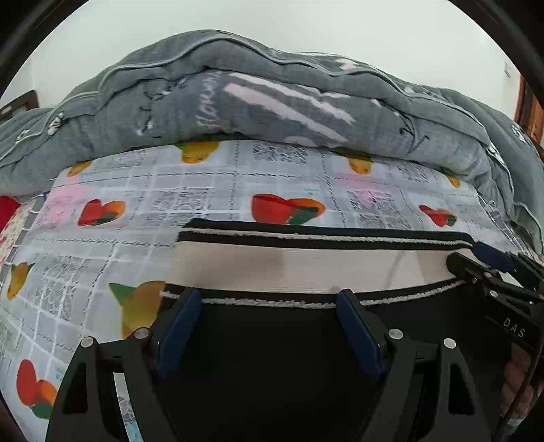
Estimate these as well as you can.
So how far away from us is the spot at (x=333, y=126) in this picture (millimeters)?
248mm
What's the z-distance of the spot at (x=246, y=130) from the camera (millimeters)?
266mm
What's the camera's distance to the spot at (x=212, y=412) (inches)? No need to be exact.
3in
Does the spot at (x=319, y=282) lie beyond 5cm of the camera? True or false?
true
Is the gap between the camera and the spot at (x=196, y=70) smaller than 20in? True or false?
true
